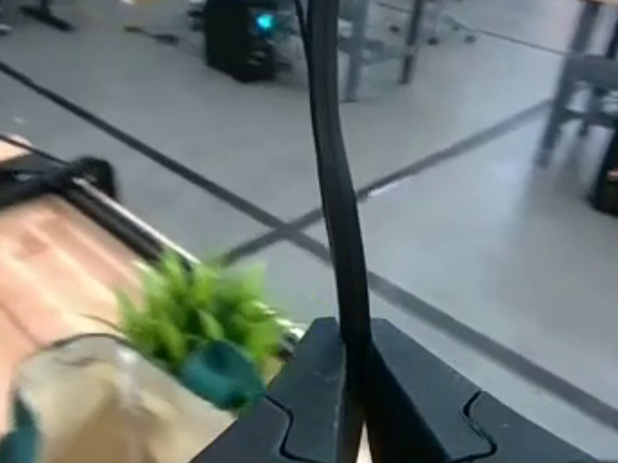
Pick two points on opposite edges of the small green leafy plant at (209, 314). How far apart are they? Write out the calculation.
Real size ≈ 9.4 cm
Endpoints: (119, 311), (275, 317)
Size in pixels = √((275 - 119)² + (317 - 311)²) = 156 px
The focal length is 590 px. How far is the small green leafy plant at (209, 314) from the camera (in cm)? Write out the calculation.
Distance = focal length · real size / size in pixels = 590 · 9.4 / 156 = 35.6 cm
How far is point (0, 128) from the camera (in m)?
2.725
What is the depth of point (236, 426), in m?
0.068
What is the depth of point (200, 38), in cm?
414.1
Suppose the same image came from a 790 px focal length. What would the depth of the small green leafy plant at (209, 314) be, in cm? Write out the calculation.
Distance = focal length · real size / size in pixels = 790 · 9.4 / 156 = 47.6 cm
